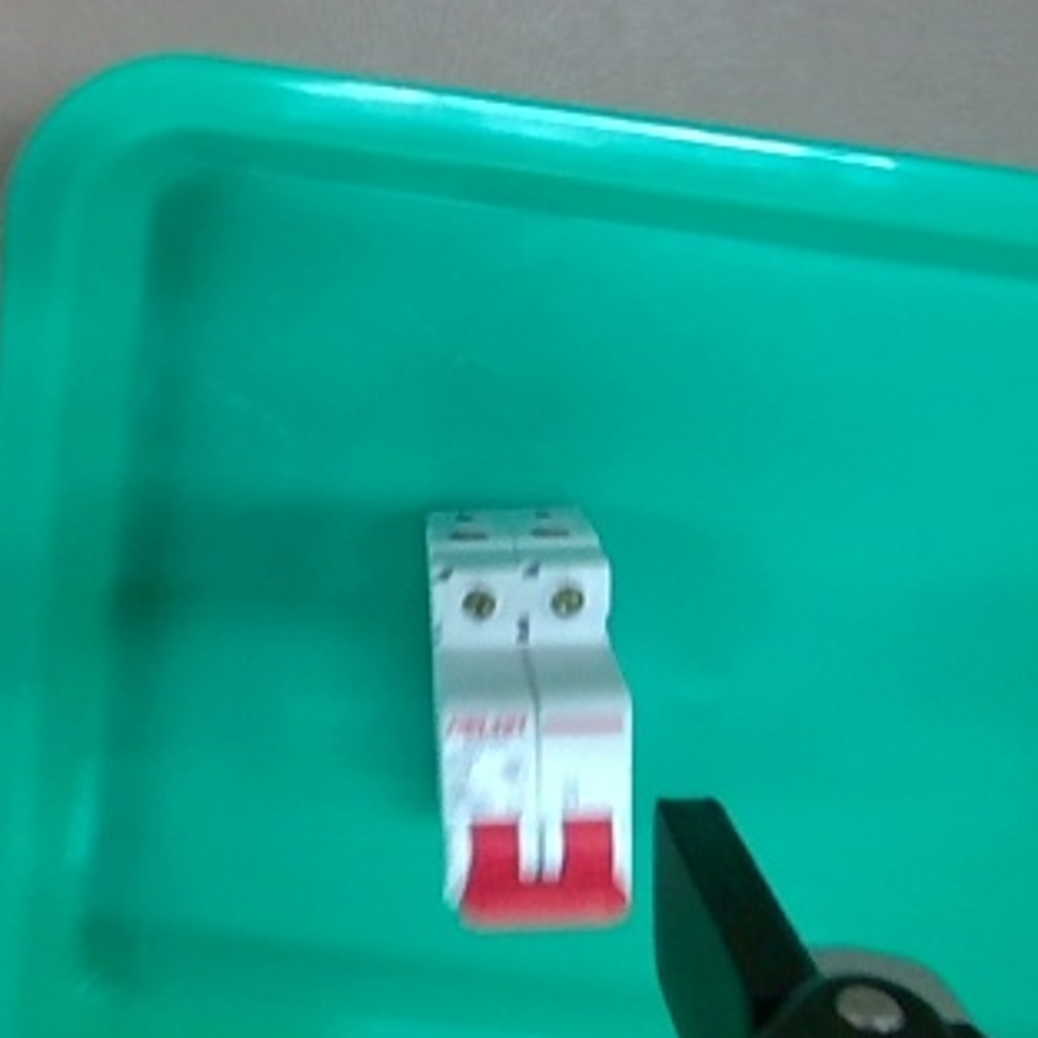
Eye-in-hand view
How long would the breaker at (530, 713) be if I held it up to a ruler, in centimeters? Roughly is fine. 9 centimeters.
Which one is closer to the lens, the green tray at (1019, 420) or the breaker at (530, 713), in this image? The breaker.
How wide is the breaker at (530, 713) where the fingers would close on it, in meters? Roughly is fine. 0.04 meters.
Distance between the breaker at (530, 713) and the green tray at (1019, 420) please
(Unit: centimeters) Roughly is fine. 14 centimeters.
